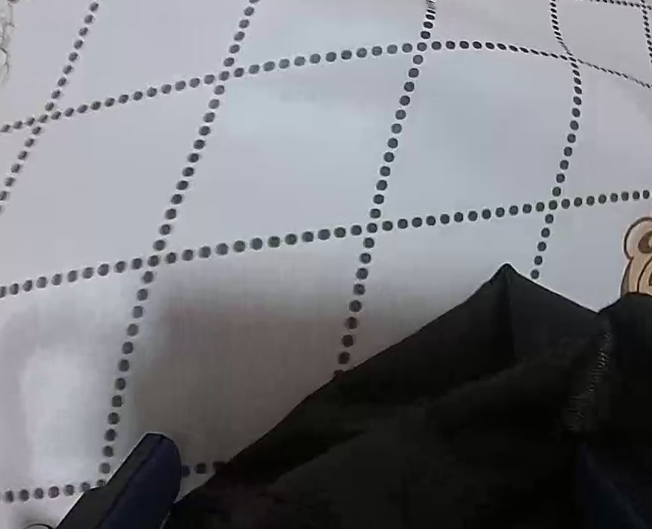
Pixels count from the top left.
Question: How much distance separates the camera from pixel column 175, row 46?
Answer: Approximately 14.1 centimetres.

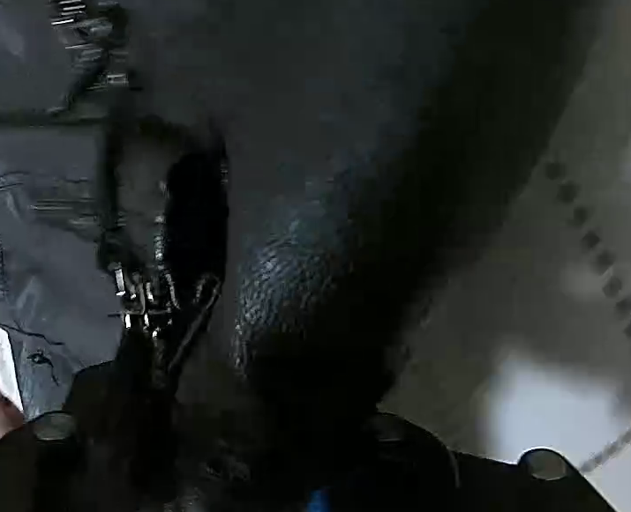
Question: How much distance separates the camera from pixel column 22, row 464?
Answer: Approximately 6.7 centimetres.

